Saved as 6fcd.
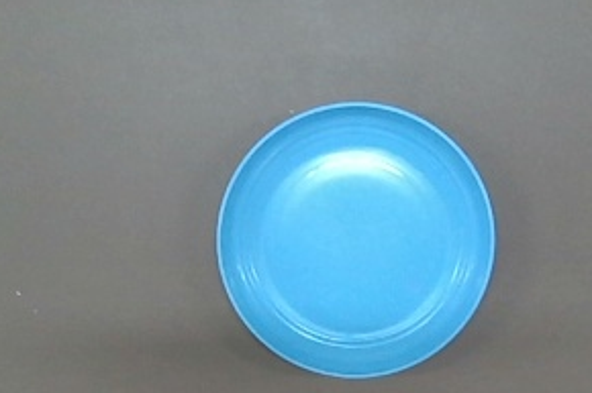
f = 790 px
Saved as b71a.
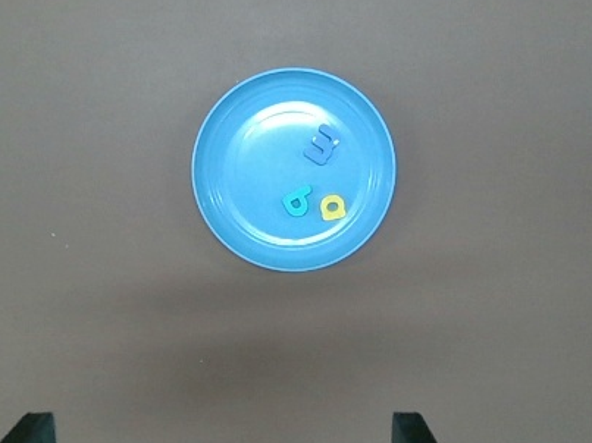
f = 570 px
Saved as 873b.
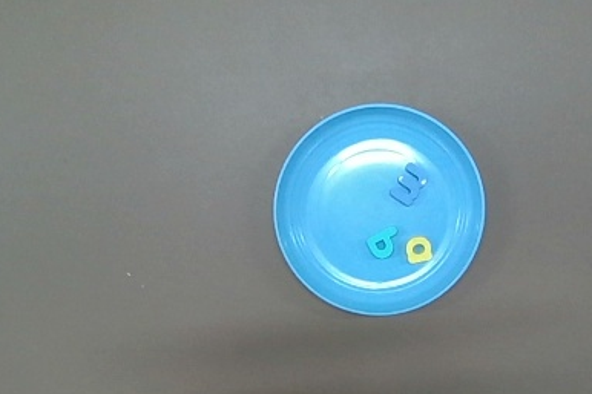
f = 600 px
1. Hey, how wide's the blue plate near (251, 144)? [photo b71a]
19.7 cm
